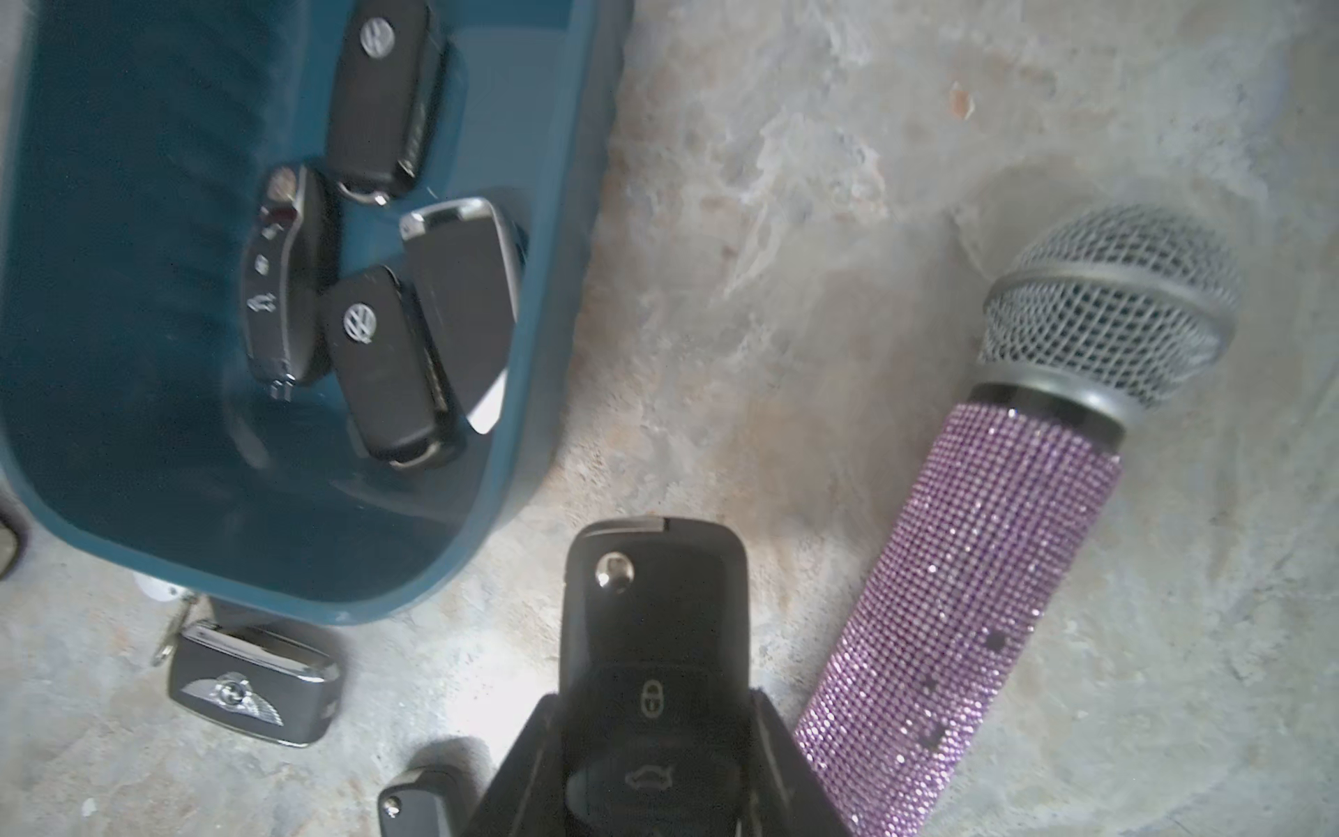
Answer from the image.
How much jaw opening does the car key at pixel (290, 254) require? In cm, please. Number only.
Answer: 3.2
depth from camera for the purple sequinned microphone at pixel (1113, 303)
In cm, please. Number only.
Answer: 11.2
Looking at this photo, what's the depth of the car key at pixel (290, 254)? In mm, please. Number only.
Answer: 175
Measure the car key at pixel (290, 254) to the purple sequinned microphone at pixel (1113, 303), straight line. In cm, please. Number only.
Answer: 25.5
